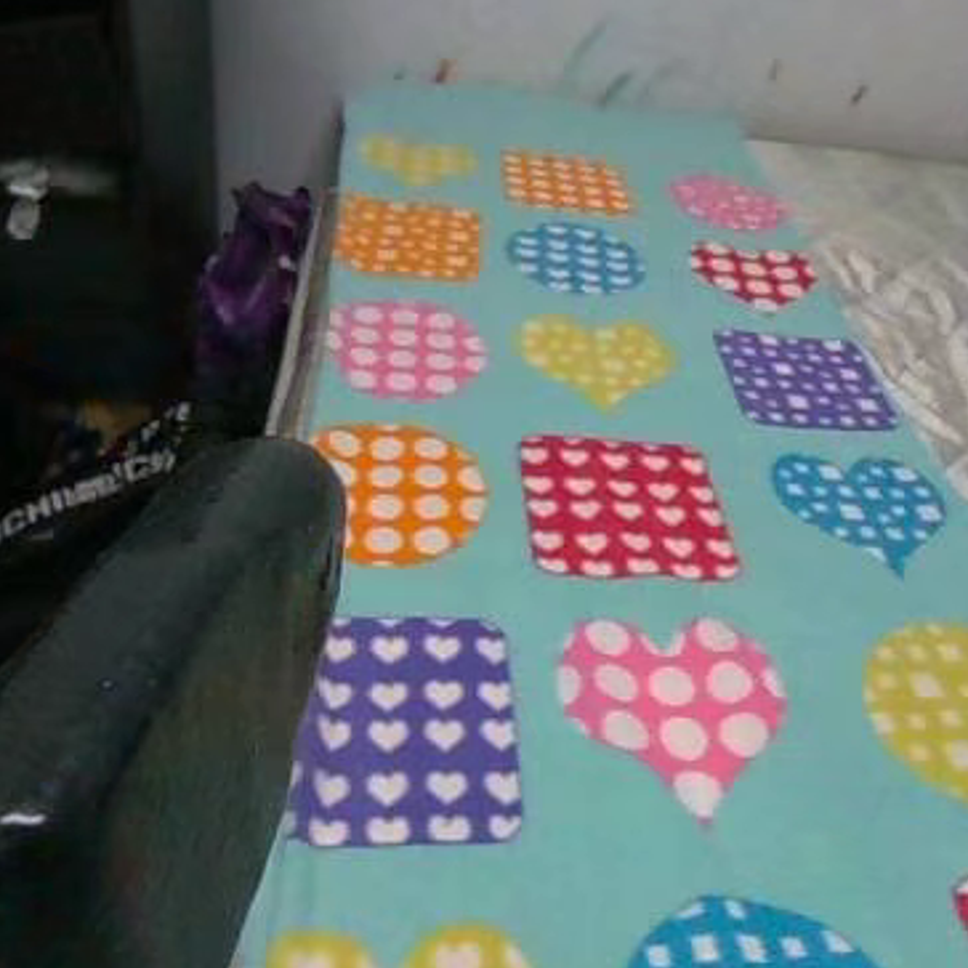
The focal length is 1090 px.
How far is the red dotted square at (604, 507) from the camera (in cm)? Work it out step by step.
Physical span: about 13.0 cm
Edges: (528, 506), (722, 511)
Span in the image = sqrt((722 - 528)^2 + (511 - 506)^2) = 194 px
Depth = focal length * physical span / span in the image = 1090 * 13.0 / 194 = 73.0 cm
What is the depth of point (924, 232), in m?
1.202
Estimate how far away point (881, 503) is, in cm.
76.4
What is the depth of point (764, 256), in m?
1.058
